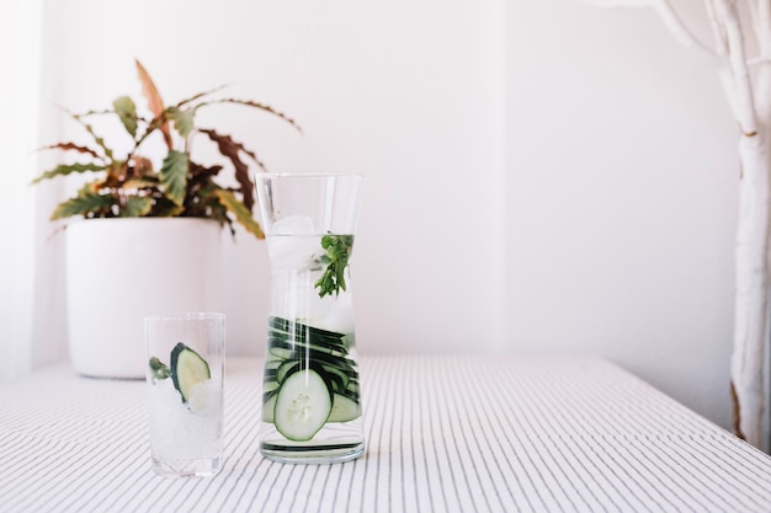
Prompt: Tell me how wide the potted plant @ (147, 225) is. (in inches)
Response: About 11.7 inches across.

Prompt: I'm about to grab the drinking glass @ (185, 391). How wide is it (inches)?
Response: Around 2.4 inches across.

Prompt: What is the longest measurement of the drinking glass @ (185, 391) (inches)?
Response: Maybe 5.2 inches.

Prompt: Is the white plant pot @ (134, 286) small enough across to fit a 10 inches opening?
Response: yep

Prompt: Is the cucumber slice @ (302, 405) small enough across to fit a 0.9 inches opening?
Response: nope

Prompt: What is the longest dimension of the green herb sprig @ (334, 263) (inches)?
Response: My estimate is 2.0 inches.

